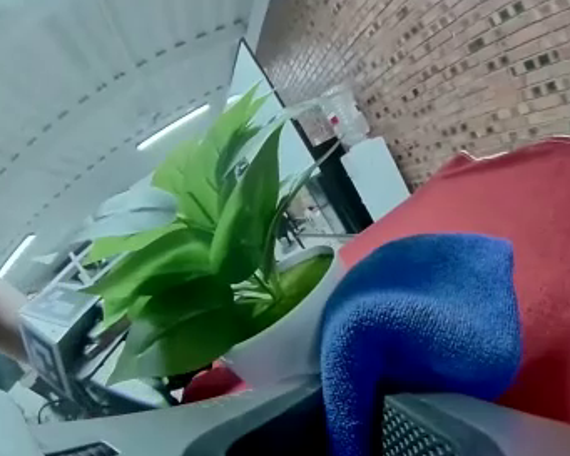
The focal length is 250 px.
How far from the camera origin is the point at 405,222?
362 mm

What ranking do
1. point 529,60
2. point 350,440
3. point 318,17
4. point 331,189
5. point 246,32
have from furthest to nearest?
1. point 246,32
2. point 331,189
3. point 318,17
4. point 529,60
5. point 350,440

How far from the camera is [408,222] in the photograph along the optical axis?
35.5cm

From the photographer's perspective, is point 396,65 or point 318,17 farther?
point 318,17

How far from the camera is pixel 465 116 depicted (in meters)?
1.237

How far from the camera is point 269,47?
2883 millimetres

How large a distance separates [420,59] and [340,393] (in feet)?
6.120

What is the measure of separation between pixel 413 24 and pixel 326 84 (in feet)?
4.026

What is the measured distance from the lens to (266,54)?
3062mm

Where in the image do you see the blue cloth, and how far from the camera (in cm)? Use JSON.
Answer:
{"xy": [412, 323], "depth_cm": 6.9}

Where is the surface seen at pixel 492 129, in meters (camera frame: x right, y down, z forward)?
(1.174, -0.615, 1.114)

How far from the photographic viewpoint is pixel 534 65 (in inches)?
28.20

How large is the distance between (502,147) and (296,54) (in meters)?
2.273

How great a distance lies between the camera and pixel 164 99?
413.5 cm

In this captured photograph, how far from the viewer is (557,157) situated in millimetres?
216

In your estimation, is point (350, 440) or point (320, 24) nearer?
point (350, 440)

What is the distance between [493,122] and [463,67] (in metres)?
0.367

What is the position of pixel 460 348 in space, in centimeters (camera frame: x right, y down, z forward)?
(5.5, 3.9, 6.2)
